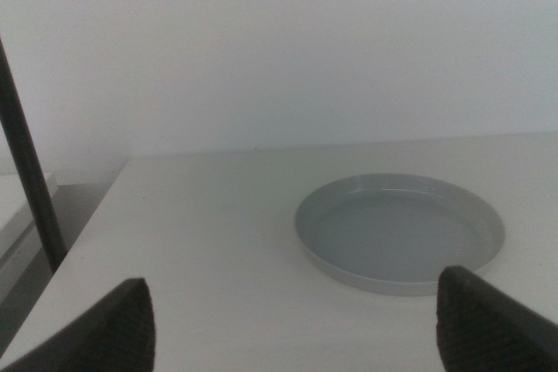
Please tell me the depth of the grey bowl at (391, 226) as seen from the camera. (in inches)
17.8 inches
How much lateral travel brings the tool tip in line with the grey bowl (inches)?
3.9 inches right
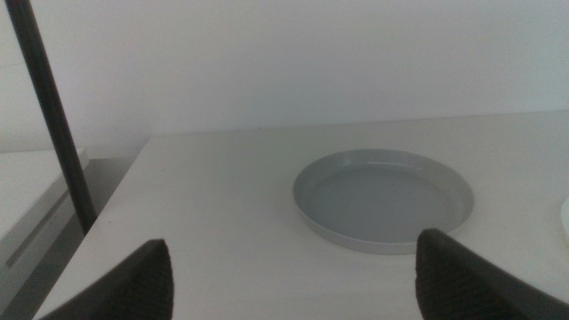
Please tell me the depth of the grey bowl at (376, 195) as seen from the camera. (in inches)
17.8 inches
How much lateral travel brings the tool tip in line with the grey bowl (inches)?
3.9 inches right
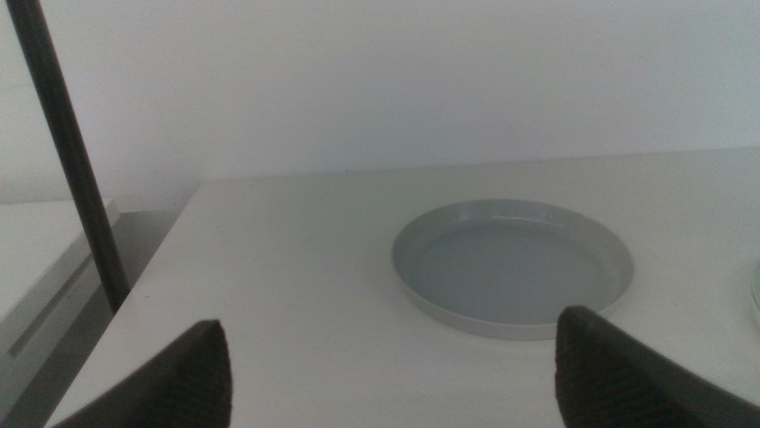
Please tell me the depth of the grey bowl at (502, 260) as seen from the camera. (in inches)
17.8 inches
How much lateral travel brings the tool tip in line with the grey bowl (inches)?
3.9 inches right
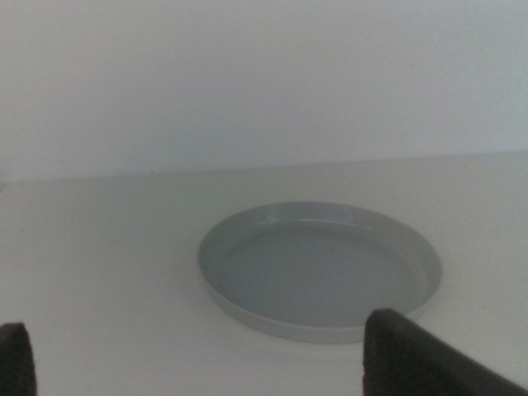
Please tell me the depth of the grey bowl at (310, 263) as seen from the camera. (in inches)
17.8 inches
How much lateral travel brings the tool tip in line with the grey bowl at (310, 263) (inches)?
3.9 inches right
